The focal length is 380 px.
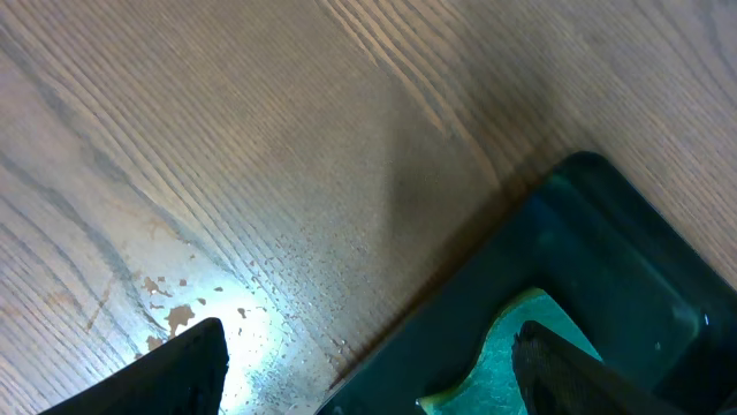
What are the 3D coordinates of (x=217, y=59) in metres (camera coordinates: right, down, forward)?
(-0.115, -0.111, 0.277)

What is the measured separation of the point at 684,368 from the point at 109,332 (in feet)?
1.357

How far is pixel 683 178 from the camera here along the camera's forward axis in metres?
0.299

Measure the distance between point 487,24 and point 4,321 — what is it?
41.0 centimetres

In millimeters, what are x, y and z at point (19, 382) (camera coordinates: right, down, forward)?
(-235, 116, 247)

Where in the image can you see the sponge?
[506, 345]

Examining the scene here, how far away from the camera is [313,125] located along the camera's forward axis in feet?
0.914

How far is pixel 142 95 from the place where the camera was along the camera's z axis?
0.270 meters

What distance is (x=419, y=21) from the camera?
293 mm

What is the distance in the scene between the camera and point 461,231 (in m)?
0.281

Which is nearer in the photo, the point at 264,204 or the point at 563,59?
the point at 264,204

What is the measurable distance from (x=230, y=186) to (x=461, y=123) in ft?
0.586

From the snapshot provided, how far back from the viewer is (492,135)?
0.949ft

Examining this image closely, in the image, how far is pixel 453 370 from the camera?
265 millimetres

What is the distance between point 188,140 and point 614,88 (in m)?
0.336

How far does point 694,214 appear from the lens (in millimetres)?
297
